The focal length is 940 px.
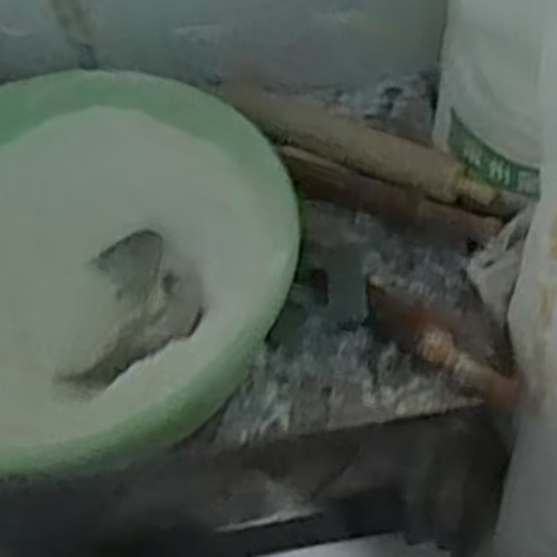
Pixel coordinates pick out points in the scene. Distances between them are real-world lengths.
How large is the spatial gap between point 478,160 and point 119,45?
38.9 centimetres

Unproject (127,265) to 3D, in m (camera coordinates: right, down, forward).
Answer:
(-0.134, -0.008, 0.890)

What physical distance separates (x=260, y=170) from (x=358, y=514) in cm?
49.0

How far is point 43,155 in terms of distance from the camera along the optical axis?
92.8cm

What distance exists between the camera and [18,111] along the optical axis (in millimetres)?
941

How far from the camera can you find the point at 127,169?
930mm

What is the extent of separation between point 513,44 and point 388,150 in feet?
0.599

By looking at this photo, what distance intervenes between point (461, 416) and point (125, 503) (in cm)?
46.7

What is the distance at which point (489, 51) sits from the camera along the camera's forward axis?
0.863 meters

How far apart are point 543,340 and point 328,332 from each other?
0.202 meters

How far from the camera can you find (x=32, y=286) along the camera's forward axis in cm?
92.3

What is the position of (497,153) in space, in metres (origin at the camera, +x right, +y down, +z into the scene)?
(0.213, -0.119, 0.926)

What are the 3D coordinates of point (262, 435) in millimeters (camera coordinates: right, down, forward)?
(-14, 143, 854)

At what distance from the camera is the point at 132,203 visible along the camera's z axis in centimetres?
92.8

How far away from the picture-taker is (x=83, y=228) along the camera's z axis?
93.2cm

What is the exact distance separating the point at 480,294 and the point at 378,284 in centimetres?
10.1

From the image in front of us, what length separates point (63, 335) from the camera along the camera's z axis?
914 millimetres

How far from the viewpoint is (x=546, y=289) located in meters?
0.803
